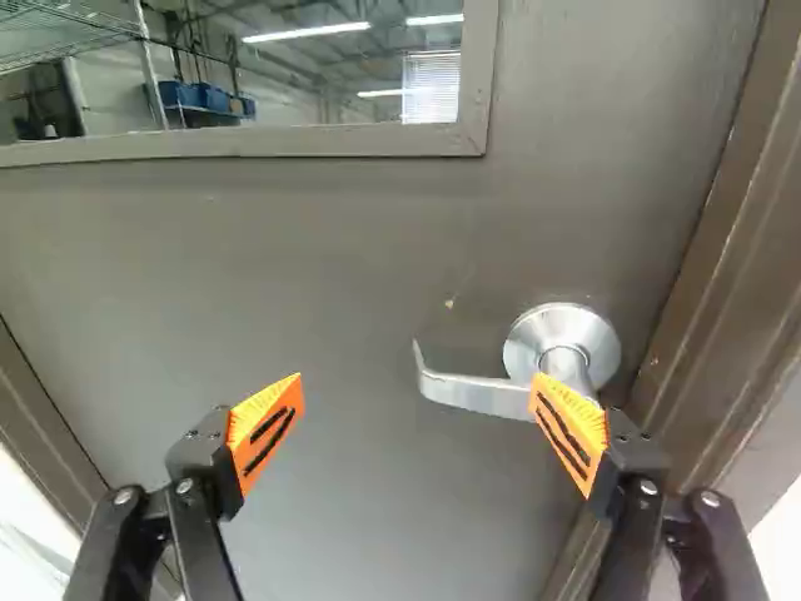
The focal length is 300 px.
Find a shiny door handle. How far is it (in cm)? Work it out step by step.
Location: (563, 341)
Edge pixels: (421, 391), (619, 342)
Span in pixels = √((619 − 421)² + (391 − 342)²) = 204 px
Physical span ≈ 15.6 cm
Depth = focal length × physical span / span in pixels = 300 × 15.6 / 204 = 22.9 cm
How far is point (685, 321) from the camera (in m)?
0.192
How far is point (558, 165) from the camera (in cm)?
19.6
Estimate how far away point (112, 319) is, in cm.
40.2
